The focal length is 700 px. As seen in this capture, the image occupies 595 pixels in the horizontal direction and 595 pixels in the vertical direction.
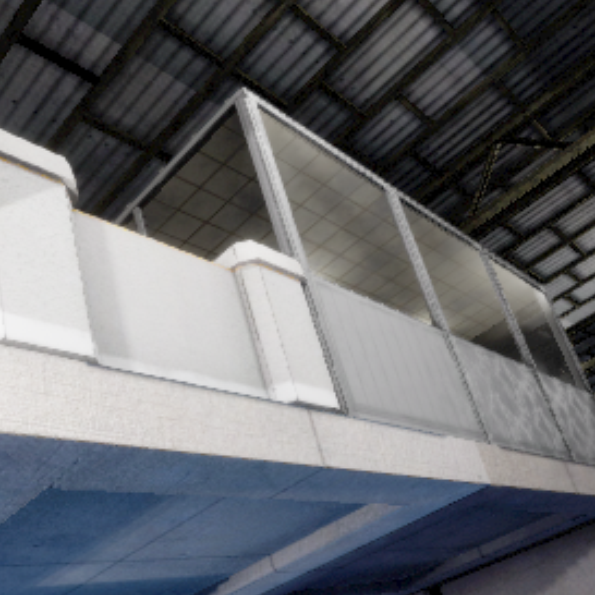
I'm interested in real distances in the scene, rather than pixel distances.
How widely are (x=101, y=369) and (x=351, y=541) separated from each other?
343cm

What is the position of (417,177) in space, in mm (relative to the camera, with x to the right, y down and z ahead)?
(1812, -1668, 10686)

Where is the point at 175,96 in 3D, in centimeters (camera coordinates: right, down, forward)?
(-131, -213, 858)

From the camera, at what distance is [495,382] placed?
6771 mm

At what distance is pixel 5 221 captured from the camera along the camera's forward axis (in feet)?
10.8

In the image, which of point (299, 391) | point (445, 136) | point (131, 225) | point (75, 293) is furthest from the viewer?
point (445, 136)

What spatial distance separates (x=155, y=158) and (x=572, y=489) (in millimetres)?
6270

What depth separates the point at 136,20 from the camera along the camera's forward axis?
776cm

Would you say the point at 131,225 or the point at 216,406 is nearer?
the point at 216,406

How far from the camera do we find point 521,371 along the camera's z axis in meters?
7.53

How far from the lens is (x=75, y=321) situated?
3.23m

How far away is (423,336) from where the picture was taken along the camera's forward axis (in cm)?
608

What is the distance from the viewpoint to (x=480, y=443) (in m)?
5.66

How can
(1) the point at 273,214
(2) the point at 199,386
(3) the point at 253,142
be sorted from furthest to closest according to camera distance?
(3) the point at 253,142 > (1) the point at 273,214 > (2) the point at 199,386

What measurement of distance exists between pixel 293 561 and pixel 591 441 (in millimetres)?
4291

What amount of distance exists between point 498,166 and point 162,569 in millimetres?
7976

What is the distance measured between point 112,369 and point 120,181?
6405 millimetres

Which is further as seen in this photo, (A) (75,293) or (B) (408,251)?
(B) (408,251)

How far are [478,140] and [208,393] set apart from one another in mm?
7871

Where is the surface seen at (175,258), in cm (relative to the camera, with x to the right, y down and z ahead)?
(-69, -19, 426)

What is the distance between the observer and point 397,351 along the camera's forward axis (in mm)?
5549

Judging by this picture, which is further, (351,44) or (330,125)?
(330,125)

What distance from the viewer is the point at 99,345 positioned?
3.43 metres
